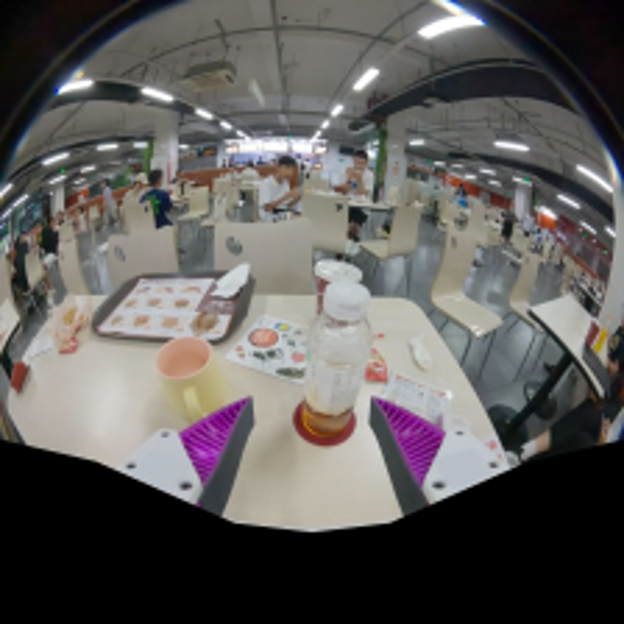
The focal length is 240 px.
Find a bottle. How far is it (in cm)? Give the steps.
Location: (341, 338)
Edge pixels: (307, 355), (365, 363)
Span in the image = √((365 - 307)² + (363 - 355)²) = 59 px
Physical span ≈ 5.7 cm
Distance from the camera = focal length × physical span / span in the image = 240 × 5.7 / 59 = 23.2 cm
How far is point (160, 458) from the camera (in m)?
0.069
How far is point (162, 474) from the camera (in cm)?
6.0
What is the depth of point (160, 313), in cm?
49.3
